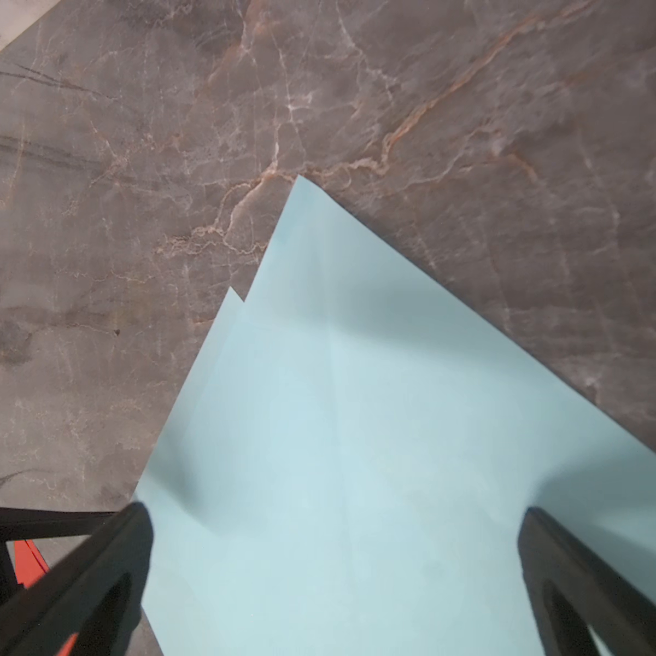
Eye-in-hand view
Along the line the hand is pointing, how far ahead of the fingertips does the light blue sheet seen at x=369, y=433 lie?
Around 2.9 cm to go.
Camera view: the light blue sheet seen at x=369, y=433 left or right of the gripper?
Easy: right.
